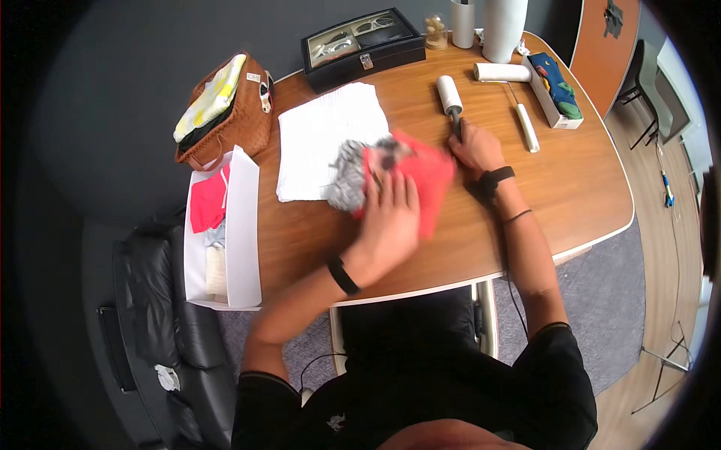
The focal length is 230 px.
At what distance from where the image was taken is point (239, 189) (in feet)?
1.624

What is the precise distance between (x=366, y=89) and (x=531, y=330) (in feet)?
2.070

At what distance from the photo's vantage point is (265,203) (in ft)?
1.856

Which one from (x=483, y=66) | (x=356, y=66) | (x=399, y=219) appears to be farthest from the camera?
(x=356, y=66)

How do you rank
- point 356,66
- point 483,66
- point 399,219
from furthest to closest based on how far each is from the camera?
1. point 356,66
2. point 483,66
3. point 399,219

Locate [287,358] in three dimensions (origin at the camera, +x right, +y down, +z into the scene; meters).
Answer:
(-0.527, 0.875, 1.256)

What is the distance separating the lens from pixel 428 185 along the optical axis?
0.389m

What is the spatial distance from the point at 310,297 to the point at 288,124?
44.2 centimetres

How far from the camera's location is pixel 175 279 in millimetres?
1166

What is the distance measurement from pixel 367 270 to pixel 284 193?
0.283 m

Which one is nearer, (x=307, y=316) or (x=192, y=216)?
(x=307, y=316)

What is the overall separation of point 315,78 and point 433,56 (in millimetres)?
342

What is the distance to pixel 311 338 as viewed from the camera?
1.233 m

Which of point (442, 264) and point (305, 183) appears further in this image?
point (305, 183)

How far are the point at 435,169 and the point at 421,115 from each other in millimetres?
184

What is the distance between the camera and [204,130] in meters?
0.446

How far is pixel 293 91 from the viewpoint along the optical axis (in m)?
0.640

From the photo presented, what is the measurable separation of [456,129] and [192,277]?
2.492 ft

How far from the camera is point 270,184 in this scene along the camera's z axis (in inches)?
22.82

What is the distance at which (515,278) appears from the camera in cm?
34.8

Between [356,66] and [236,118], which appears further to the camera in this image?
[356,66]

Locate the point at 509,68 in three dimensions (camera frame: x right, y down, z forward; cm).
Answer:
(37.3, -41.3, 41.9)

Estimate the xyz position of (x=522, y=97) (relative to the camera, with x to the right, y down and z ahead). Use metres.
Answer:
(0.407, -0.335, 0.438)
